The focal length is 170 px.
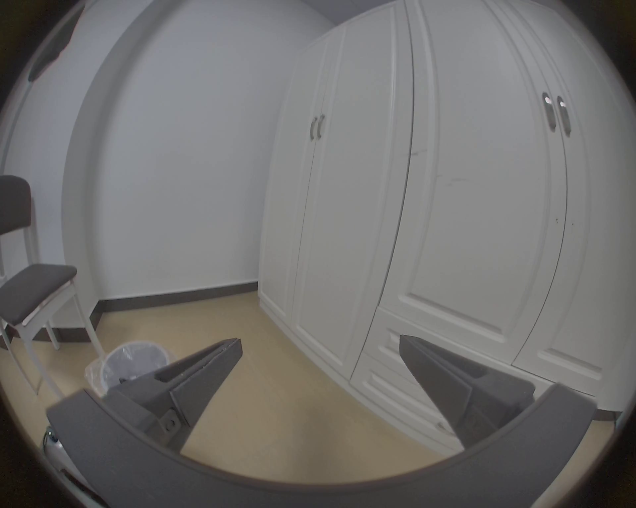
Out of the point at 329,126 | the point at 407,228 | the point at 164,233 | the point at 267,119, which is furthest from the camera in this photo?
the point at 267,119

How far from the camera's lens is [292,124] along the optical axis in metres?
0.76

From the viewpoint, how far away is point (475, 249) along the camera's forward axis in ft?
0.97

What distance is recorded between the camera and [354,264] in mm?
542

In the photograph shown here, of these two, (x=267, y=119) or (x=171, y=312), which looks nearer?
(x=171, y=312)

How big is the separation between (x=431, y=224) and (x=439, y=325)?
251 millimetres

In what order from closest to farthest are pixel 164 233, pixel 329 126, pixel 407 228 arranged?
pixel 407 228 < pixel 329 126 < pixel 164 233

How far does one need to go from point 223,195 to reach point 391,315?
43.20 inches

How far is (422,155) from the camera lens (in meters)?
0.36

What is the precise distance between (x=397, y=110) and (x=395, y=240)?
0.39 meters

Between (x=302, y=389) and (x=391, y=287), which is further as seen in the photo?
(x=302, y=389)

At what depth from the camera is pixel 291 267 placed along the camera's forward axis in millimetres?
792

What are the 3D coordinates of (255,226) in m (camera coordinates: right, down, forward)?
(-0.445, -0.207, 1.180)

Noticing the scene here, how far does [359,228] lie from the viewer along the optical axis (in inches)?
20.55

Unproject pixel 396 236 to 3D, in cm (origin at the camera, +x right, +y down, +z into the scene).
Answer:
(21.3, -5.2, 44.2)

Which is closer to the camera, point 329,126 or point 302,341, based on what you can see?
point 329,126

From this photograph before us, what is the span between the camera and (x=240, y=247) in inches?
45.11

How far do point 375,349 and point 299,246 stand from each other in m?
0.49

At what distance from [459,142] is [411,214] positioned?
0.733ft

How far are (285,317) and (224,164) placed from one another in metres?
0.98

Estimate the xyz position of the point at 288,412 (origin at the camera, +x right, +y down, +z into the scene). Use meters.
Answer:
(-0.110, 0.572, 0.482)

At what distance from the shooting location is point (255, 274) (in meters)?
1.29

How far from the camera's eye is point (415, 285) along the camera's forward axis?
405 millimetres
